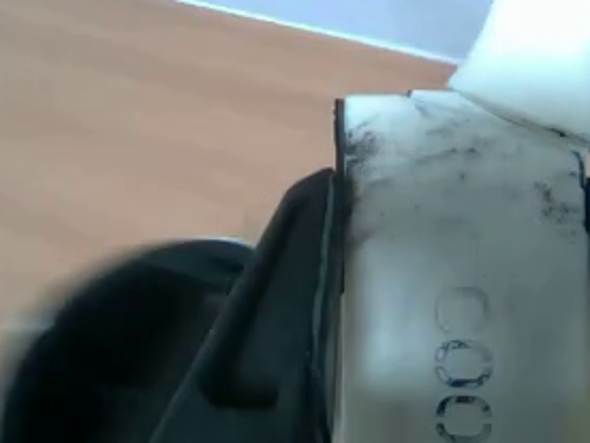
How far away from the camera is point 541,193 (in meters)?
0.122

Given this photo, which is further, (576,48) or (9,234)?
(9,234)

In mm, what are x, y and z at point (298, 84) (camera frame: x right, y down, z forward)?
(5, -151, 785)

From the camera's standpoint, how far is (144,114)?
803 mm

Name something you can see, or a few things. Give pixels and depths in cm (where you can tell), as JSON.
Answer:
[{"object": "holder", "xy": [97, 411], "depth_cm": 30.8}, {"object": "utensil", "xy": [467, 367]}]

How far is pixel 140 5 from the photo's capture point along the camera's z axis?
0.896 m

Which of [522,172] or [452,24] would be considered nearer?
[522,172]

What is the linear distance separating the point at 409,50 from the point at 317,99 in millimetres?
113

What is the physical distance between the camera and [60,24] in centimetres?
91.2

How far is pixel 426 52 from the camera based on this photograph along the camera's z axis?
2.415ft

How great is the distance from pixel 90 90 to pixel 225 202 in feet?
0.886

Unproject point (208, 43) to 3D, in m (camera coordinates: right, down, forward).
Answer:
(-0.097, -0.205, 0.838)

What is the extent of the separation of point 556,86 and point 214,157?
0.622 meters

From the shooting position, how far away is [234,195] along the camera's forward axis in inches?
26.97

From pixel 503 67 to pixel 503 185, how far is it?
0.075 ft

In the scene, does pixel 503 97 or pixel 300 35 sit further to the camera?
pixel 300 35

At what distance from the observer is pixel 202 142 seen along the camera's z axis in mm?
754

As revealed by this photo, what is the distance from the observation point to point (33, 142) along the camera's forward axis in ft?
2.594
